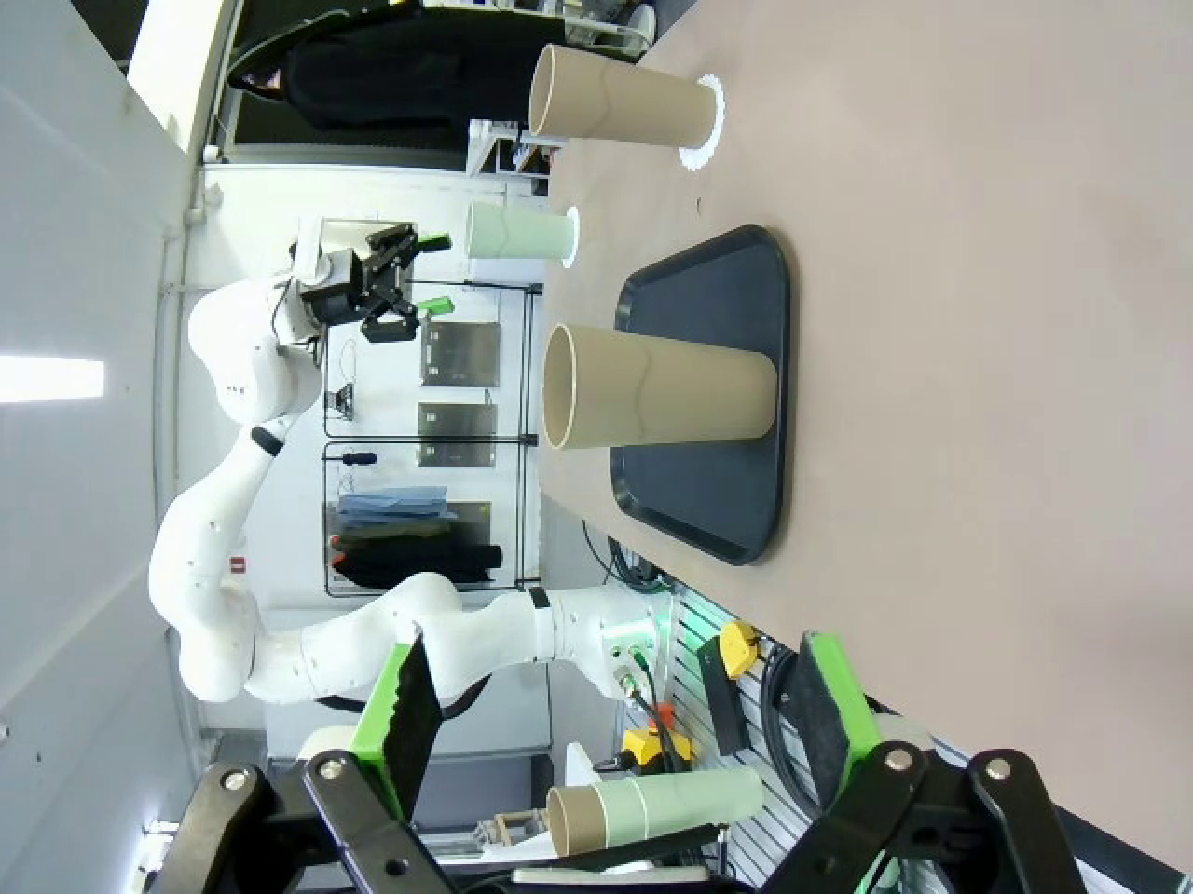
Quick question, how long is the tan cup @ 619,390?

16.9 cm

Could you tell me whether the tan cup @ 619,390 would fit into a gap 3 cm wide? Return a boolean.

False

